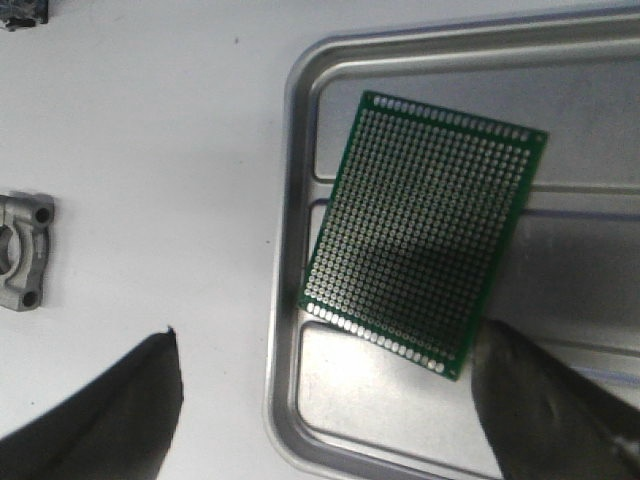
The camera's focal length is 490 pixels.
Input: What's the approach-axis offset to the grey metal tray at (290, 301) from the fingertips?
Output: 6.1cm.
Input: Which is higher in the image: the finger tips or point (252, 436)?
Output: The finger tips.
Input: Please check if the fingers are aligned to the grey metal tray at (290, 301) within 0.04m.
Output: Yes.
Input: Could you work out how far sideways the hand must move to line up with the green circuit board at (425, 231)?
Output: 3.2cm to the right.
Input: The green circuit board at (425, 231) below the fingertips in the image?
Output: No.
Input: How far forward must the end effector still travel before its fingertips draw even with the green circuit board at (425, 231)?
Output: 5.3cm.
